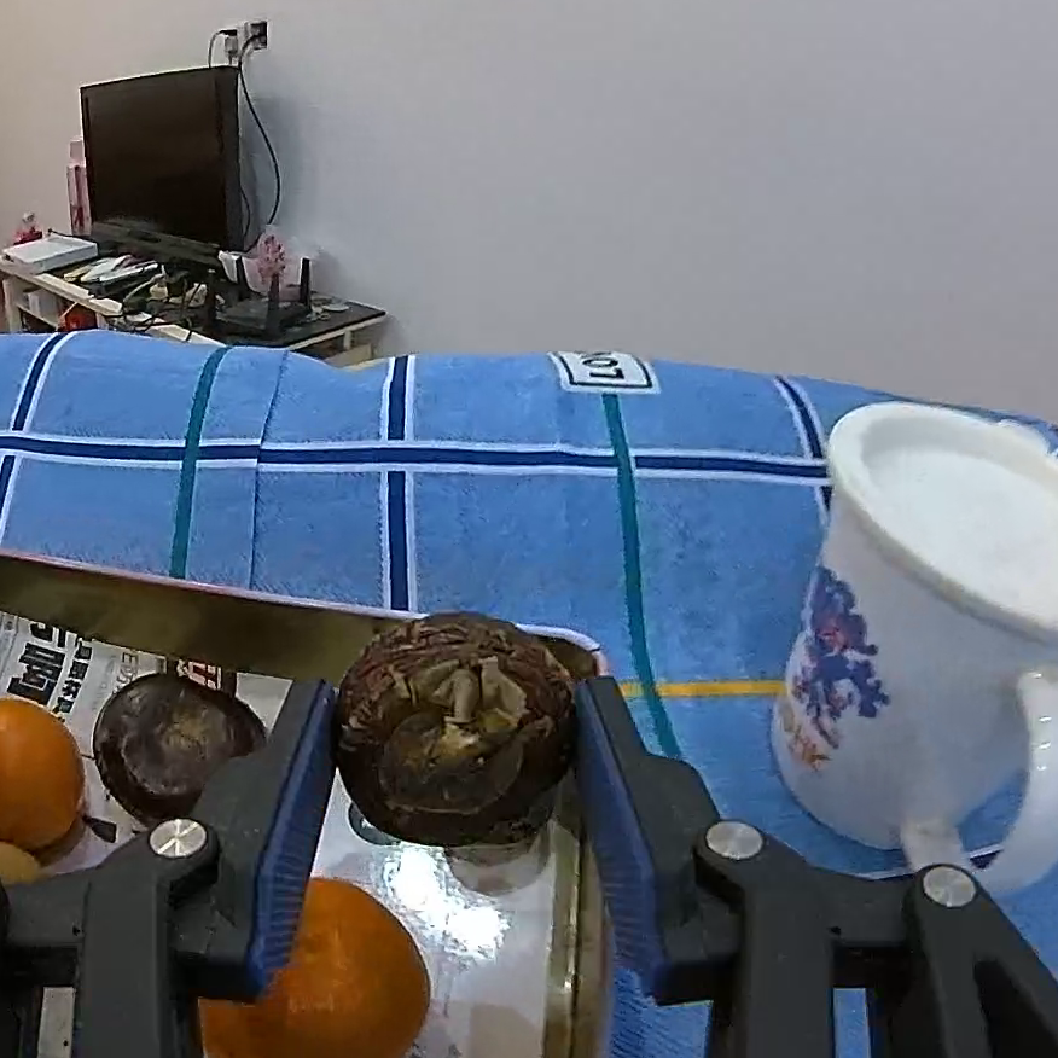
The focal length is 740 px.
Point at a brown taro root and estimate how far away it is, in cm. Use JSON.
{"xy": [455, 707], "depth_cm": 10.5}
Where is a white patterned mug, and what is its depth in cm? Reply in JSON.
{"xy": [980, 576], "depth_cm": 12.2}
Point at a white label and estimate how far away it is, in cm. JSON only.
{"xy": [583, 368], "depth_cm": 27.8}
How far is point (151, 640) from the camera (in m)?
0.203
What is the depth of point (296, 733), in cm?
9.8
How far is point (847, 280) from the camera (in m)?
0.936
